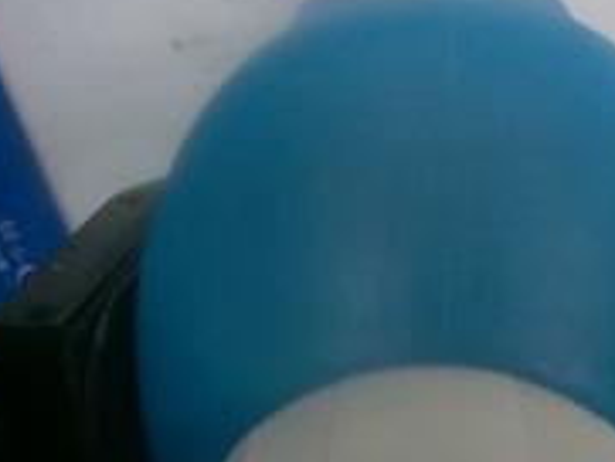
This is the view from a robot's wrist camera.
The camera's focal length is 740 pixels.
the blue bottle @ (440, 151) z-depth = 54 millimeters.
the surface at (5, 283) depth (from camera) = 215 millimeters.
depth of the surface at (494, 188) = 51 millimeters.
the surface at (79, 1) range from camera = 216 millimeters.
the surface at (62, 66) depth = 225 millimeters.
